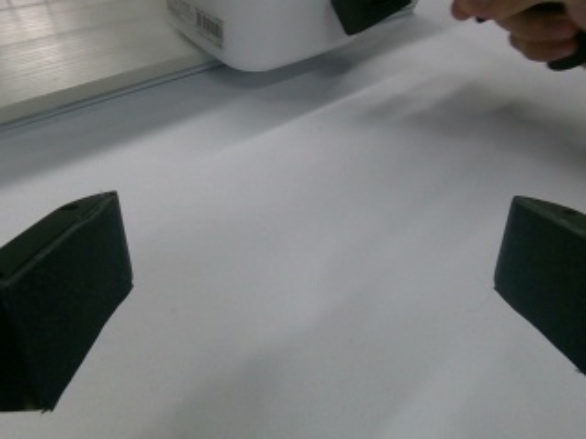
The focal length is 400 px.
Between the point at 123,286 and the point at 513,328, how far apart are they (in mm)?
156

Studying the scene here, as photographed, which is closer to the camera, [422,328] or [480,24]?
[422,328]

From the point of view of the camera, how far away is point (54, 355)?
66mm

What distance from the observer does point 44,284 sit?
64 millimetres

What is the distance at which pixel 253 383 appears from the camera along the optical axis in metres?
0.140

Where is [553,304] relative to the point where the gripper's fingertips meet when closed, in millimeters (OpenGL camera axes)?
(45, -15, 30)

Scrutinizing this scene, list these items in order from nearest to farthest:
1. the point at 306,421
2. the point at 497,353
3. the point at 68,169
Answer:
the point at 306,421
the point at 497,353
the point at 68,169

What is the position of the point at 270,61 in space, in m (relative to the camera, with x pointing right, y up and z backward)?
(-0.014, 0.095, -0.238)

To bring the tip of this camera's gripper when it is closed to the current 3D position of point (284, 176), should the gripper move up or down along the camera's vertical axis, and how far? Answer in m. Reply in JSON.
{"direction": "up", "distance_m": 0.025}

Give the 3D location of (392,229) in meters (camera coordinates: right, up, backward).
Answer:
(0.049, -0.005, -0.198)

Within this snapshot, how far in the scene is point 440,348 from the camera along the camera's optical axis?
158 mm

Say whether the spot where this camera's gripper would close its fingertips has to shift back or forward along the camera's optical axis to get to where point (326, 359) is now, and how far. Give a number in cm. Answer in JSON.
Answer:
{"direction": "forward", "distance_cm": 3.7}

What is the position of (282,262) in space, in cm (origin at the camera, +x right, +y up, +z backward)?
(-0.5, -1.9, -17.7)

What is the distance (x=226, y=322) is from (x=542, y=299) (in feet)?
0.354

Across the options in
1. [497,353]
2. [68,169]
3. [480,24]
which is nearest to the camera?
[497,353]

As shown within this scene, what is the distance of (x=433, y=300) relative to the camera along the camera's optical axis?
0.564ft

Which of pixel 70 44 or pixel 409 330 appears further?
pixel 70 44

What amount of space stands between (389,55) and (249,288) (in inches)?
9.71

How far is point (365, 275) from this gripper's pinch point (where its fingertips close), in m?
0.073

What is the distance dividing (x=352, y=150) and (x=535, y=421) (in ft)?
0.510

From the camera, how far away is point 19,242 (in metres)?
0.068

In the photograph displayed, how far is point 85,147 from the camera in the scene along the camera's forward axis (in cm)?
21.2

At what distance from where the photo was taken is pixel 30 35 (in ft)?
0.842

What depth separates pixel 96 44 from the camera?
0.838 ft

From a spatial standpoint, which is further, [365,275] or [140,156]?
[140,156]

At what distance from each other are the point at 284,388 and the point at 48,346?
0.093 meters

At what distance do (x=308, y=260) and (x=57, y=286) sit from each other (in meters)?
0.121
